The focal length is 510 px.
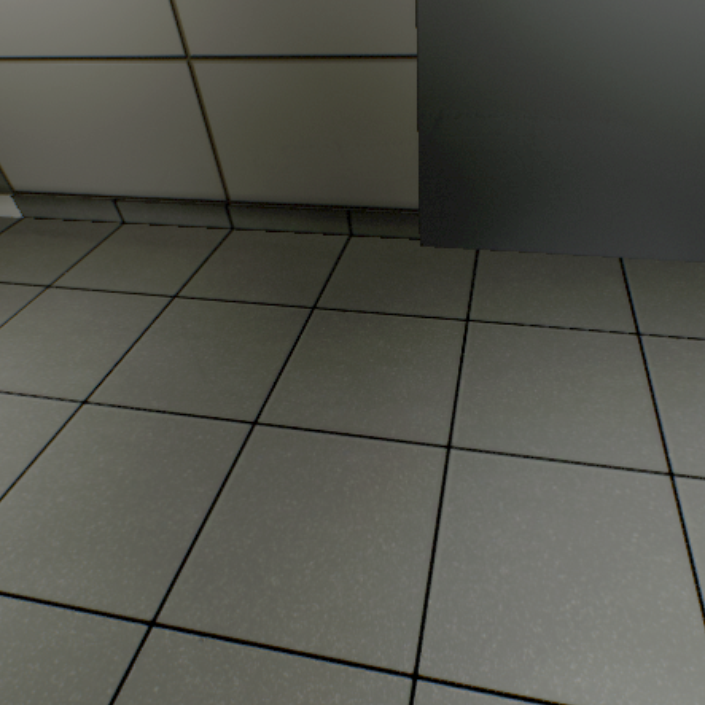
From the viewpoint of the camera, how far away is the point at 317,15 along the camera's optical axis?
1.58m

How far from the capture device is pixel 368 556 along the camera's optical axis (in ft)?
3.36

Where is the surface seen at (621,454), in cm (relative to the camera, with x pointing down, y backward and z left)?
(24, -113, -63)

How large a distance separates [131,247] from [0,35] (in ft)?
2.56

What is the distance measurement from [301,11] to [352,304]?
2.91 ft

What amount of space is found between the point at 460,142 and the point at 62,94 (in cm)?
147

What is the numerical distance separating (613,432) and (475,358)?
41 cm

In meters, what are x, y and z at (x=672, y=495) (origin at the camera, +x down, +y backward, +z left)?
(0.31, -1.04, -0.70)

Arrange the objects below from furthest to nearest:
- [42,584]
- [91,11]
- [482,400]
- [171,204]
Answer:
[171,204] > [91,11] > [482,400] > [42,584]

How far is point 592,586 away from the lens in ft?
3.02

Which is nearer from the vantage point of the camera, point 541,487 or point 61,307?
point 541,487

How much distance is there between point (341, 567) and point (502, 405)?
22.6 inches

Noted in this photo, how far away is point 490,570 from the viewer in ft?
3.18

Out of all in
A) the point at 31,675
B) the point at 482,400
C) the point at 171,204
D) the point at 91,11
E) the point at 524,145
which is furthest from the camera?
the point at 171,204

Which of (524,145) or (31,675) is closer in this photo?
(31,675)

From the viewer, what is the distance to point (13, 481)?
4.20 feet

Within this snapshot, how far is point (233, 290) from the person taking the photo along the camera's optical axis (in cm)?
182

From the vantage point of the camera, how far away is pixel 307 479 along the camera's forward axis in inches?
46.6

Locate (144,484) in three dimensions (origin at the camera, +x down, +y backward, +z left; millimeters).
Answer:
(311, -1229, 481)

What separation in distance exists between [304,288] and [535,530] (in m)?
1.11

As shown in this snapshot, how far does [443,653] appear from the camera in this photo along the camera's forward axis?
34.3 inches

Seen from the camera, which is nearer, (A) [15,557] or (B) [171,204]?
(A) [15,557]

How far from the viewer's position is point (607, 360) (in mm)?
1367
